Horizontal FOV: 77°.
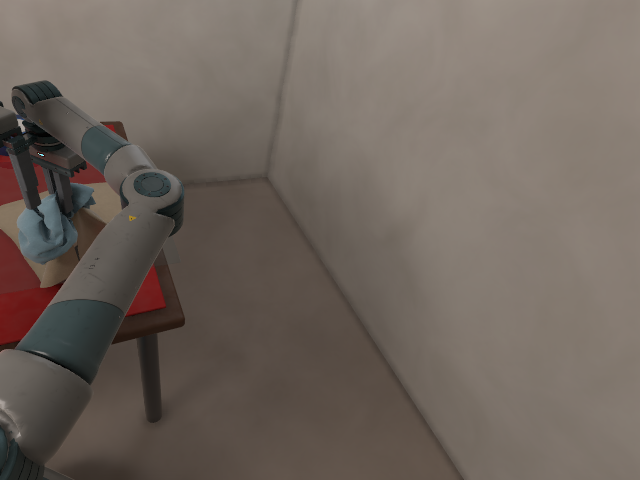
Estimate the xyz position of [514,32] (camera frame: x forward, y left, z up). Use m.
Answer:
(1.179, -0.572, 0.610)

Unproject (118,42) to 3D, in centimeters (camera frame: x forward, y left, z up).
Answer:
(194.7, 97.9, 95.9)

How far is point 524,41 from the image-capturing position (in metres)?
1.158

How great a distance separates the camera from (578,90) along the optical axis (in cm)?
105.5

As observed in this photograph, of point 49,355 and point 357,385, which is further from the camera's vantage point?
point 357,385

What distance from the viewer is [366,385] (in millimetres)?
1879

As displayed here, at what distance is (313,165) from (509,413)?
61.50 inches

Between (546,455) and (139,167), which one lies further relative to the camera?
(546,455)

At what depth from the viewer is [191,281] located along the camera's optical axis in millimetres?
2091

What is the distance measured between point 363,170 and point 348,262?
521 millimetres

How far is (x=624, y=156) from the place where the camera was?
98.9 cm

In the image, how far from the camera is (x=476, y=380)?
1517 millimetres

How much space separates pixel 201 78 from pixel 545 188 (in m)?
1.864

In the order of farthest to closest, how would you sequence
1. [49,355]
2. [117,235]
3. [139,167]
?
[139,167], [117,235], [49,355]

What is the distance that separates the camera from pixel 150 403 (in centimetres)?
144.4

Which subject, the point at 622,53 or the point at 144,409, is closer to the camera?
the point at 622,53

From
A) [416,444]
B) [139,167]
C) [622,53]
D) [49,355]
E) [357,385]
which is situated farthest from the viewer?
[357,385]

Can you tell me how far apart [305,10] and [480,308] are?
5.773 feet

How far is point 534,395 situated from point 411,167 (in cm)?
92.8

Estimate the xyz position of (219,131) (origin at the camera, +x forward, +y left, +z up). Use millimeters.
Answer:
(2522, 632, 682)

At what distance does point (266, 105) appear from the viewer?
255.0 centimetres

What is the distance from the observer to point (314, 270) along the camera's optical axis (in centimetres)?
235.7

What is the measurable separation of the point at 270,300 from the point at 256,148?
3.748 feet
